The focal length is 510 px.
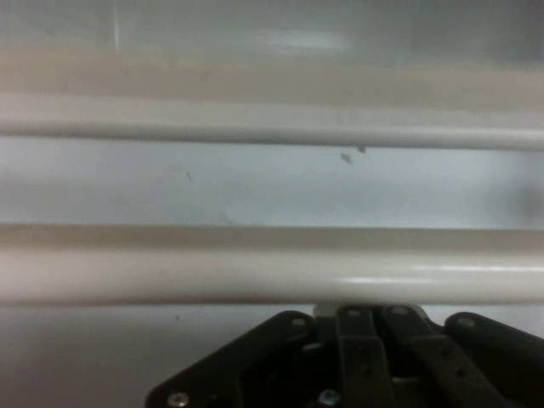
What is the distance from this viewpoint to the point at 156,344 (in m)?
0.24

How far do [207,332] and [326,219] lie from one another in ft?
0.27

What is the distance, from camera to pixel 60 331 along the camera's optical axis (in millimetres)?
243

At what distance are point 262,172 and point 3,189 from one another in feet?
0.42

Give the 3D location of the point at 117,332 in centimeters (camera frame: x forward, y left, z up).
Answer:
(24.5, 7.3, -6.1)

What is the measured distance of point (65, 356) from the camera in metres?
0.24

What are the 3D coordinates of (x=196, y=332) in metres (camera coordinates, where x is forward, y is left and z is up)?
(0.246, 0.036, -0.062)

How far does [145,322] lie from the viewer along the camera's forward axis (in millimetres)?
245

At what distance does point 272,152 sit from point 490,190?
4.58 inches

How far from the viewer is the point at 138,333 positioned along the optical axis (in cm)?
24.5

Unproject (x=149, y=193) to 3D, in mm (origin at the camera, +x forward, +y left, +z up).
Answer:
(262, 63, 5)

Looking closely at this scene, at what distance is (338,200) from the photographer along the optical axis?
0.27m

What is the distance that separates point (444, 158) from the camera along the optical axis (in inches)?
10.67

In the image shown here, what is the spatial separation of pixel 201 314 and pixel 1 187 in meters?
0.12

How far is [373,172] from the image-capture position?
0.27 meters

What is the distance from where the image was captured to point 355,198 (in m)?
0.27

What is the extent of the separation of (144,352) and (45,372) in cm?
4.6

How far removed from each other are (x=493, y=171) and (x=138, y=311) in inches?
7.65
